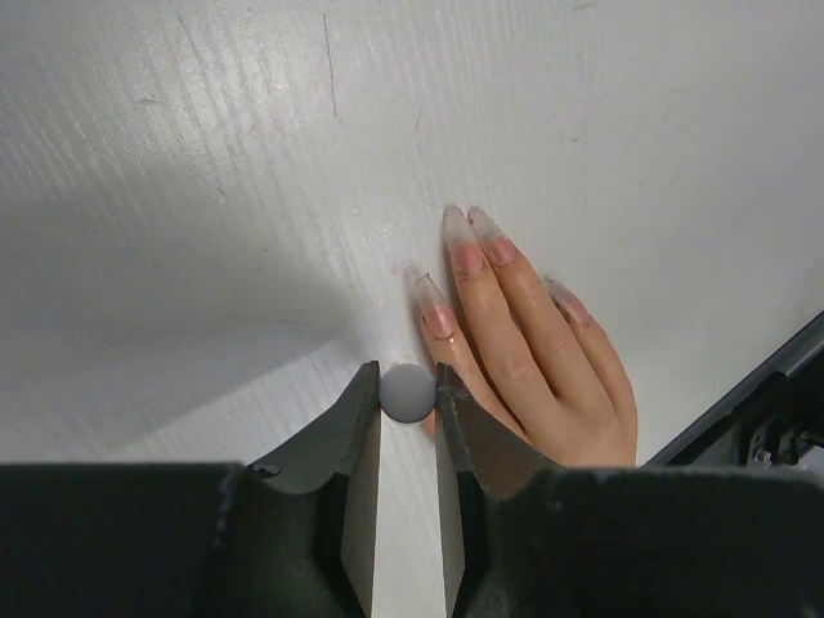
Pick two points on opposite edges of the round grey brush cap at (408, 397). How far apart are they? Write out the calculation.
Actual span ≈ 1.5 cm
Endpoints: (408, 365), (408, 422)
Apparent span = 422 − 365 = 57 px
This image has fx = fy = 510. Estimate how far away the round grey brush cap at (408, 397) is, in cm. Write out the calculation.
Distance = focal length × actual span / apparent span = 510 × 1.5 / 57 = 13.4 cm
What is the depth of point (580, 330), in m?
0.209
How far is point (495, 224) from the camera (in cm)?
17.9
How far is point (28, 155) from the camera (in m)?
0.105
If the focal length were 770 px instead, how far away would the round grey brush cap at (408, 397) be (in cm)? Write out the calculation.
Distance = focal length × actual span / apparent span = 770 × 1.5 / 57 = 20.3 cm
